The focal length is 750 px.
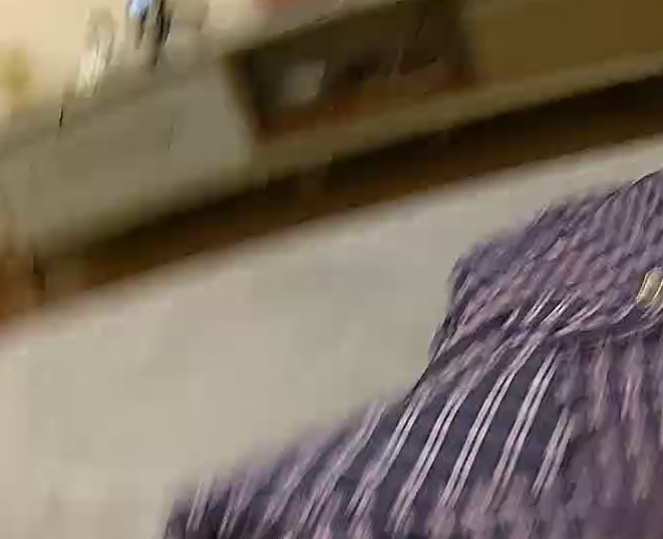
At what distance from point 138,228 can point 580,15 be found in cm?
121.3

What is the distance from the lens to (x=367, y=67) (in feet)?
5.872

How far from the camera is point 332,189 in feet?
5.901

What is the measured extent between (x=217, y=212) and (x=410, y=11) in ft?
2.253

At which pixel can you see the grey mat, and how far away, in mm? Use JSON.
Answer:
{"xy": [152, 375], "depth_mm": 459}

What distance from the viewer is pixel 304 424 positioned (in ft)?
1.236

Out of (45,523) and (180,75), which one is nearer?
(45,523)

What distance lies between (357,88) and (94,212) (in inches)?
26.83

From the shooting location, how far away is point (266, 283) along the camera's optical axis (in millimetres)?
511

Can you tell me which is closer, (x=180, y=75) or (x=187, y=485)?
(x=187, y=485)

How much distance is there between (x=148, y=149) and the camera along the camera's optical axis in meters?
1.671

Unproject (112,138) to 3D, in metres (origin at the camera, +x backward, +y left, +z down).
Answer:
(-1.649, 0.487, -0.306)

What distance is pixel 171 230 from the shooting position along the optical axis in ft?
6.208

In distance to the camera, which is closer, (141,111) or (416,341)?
(416,341)

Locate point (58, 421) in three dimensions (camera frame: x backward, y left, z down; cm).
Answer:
(-45.2, 17.3, 9.2)

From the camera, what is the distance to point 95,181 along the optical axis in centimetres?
169.8

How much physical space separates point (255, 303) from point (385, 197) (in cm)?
123.3

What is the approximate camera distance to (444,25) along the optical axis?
1681mm
